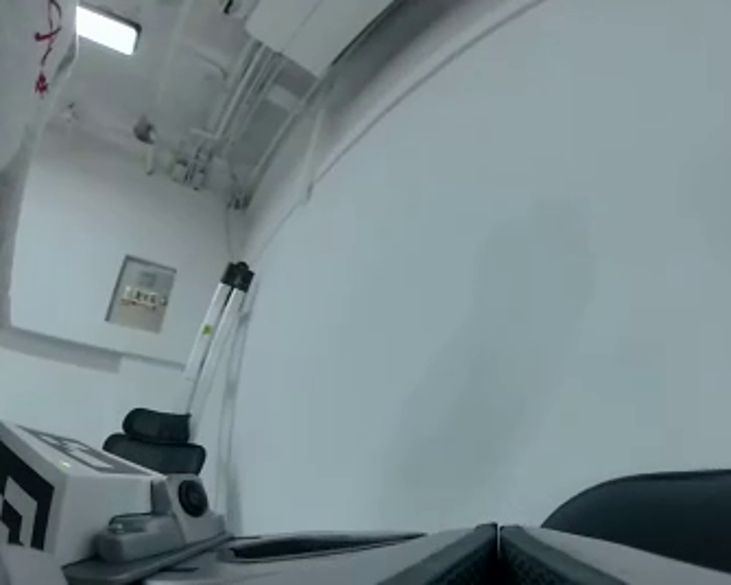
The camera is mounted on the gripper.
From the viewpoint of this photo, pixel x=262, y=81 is 231.5 centimeters away.
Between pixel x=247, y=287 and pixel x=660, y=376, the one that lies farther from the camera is pixel x=247, y=287.
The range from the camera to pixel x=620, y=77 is 40.7 centimeters.
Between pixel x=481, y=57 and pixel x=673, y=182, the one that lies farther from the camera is pixel x=481, y=57.
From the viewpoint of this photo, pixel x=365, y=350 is 73.4 centimeters away.
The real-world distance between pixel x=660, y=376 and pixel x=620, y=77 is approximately 50.8 centimeters.
